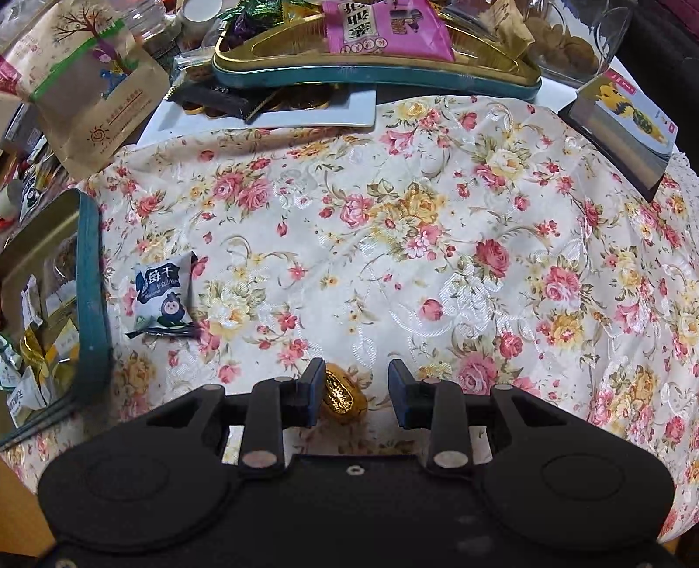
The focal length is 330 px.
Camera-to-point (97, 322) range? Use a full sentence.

Point (97, 322) has a depth from the camera of 18.4 centimeters.

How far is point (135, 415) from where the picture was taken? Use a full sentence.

Point (135, 415) is at a depth of 17.5 centimeters.

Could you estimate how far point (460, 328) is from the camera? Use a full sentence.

The distance between the camera and point (460, 328) comes out to 17.9 centimeters.

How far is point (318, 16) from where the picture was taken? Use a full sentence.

The range from the camera to point (318, 16) is 20.6 centimeters.

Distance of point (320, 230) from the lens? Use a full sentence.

Along the camera's viewing axis, point (320, 230) is 20.8 centimeters out.

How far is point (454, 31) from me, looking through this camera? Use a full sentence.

In this image, the depth of point (454, 31) is roughly 21.3 centimeters.

